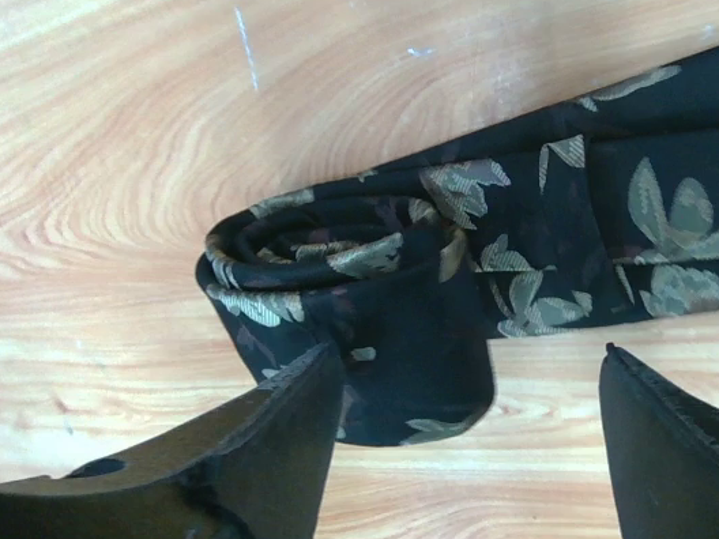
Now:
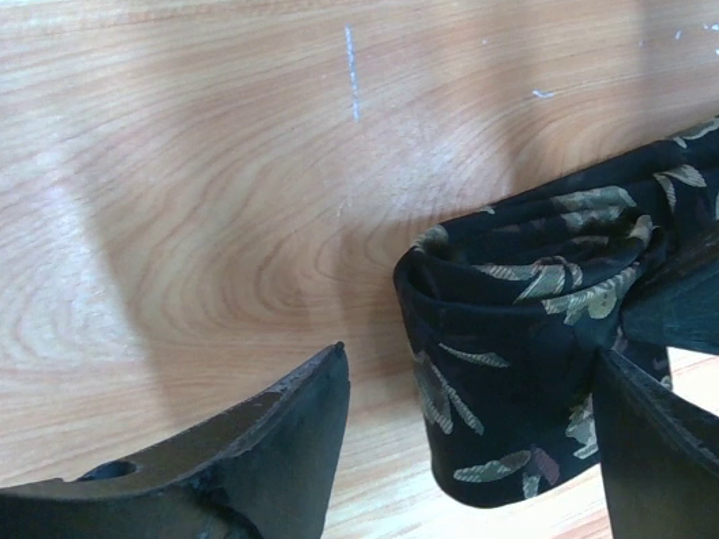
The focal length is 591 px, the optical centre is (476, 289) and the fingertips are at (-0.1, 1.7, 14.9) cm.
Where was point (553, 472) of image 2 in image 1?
[341, 433]
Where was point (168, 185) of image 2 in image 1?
[152, 139]
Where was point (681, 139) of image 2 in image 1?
[591, 100]
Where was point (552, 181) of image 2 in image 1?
[436, 146]
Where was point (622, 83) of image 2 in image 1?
[518, 30]
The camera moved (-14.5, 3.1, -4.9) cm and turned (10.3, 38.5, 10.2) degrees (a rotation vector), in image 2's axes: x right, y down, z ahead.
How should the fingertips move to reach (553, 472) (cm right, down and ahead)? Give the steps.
Same point in image 1: (341, 433)
Lens distortion: small
Without the rotation = (341, 433) rotated by (-10.3, -38.5, -10.2) degrees = (-238, 766)
Disparity in x = -238 - 553 = -791 px
Pixels from centre = -238 - 476 = -714 px
Depth = (focal length * move right - pixels from centre * move ahead) / disparity = (591 * (-14.5) - (-714) * (-4.9)) / (-791) = (-8569.5 - 3498.6) / (-791) = -12068.1 / (-791) = 15.3 cm
Right of the camera = (x - centre x) * depth / focal length = (553 - 476) * 15.3 / 591 = 2.0 cm
Down from the camera = (y - centre y) * depth / focal length = (472 - 289) * 15.3 / 591 = 4.7 cm
From the fingertips = (right, down, depth) - fingertips = (2.0, 4.7, 15.3) - (-0.1, 1.7, 14.9) = (2.1, 3.0, 0.4) cm
Between the fingers? no
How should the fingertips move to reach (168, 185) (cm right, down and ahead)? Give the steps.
Same point in image 1: (152, 139)
Lens distortion: small
Without the rotation = (152, 139) rotated by (-10.3, -38.5, -10.2) degrees = (-941, 333)
Disparity in x = -941 - 168 = -1109 px
Pixels from centre = -941 - 476 = -1417 px
Depth = (focal length * move right - pixels from centre * move ahead) / disparity = (591 * (-14.5) - (-1417) * (-4.9)) / (-1109) = (-8569.5 - 6943.3) / (-1109) = -15512.8 / (-1109) = 14.0 cm
Right of the camera = (x - centre x) * depth / focal length = (168 - 476) * 14.0 / 591 = -7.3 cm
Down from the camera = (y - centre y) * depth / focal length = (185 - 289) * 14.0 / 591 = -2.5 cm
From the fingertips = (right, down, depth) - fingertips = (-7.3, -2.5, 14.0) - (-0.1, 1.7, 14.9) = (-7.2, -4.2, -0.9) cm
Between the fingers? no
